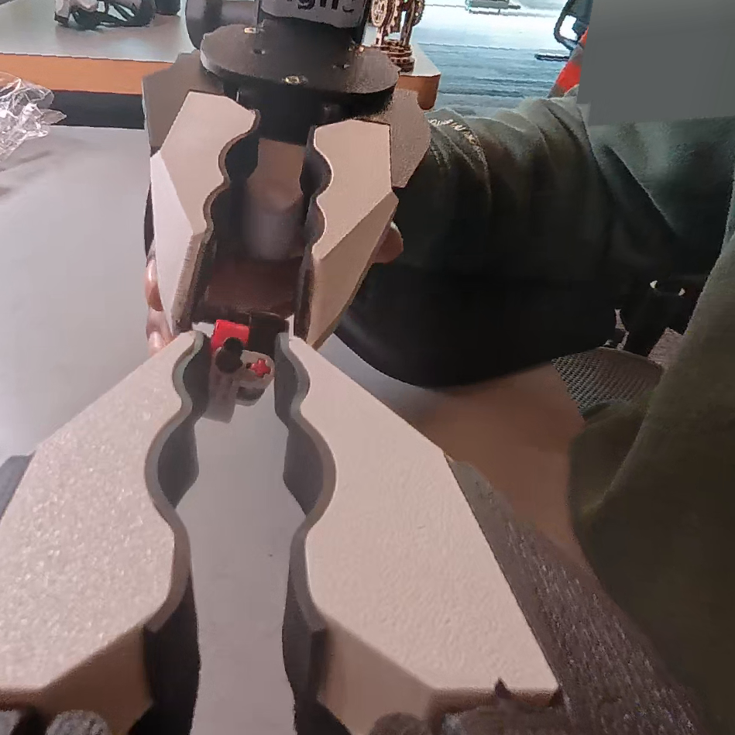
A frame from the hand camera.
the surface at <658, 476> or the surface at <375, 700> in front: surface at <375, 700>
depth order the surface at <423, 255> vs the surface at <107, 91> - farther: surface at <107, 91>
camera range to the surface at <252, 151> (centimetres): 20.4
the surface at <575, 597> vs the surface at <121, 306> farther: surface at <121, 306>
